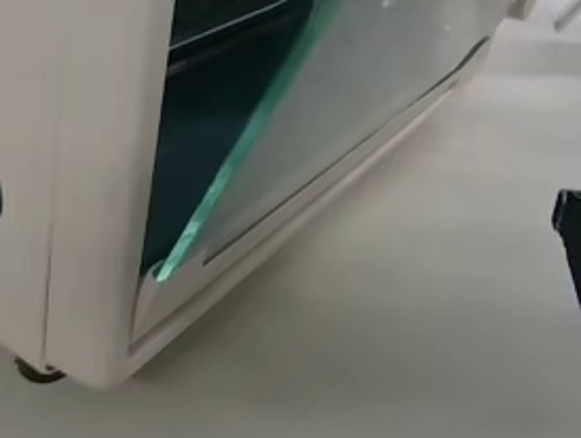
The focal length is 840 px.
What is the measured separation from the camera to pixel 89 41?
15.3 centimetres

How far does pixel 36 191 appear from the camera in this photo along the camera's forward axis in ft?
0.58

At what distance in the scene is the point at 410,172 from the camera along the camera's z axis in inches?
14.70

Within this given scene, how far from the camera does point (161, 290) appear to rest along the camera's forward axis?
0.20 m

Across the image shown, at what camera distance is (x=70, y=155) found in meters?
0.17
